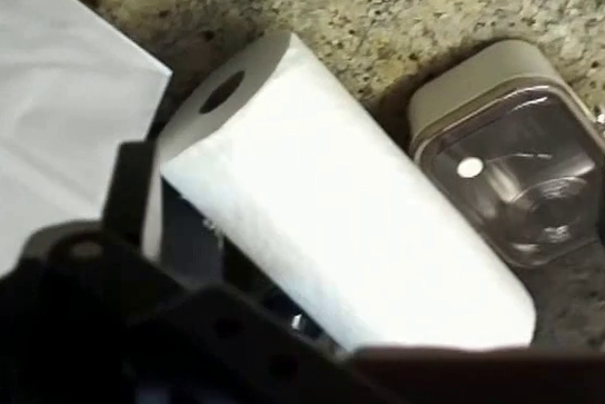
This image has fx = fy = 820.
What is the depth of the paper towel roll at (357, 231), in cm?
58.3
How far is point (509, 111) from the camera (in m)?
0.57
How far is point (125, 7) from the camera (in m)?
0.60
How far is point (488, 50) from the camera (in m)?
0.61
